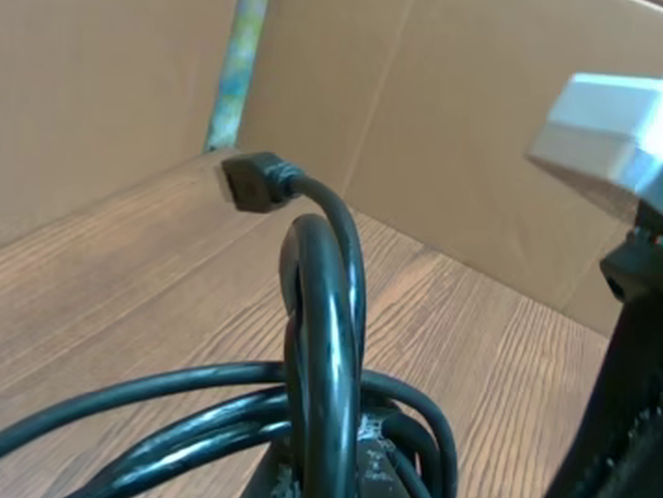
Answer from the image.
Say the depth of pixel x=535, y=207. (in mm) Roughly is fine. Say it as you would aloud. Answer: eight hundred forty-six millimetres
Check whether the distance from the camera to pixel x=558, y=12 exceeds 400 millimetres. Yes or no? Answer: yes
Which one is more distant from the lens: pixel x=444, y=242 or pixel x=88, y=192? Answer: pixel x=444, y=242
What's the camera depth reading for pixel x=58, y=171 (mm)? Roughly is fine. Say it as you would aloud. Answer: seven hundred millimetres
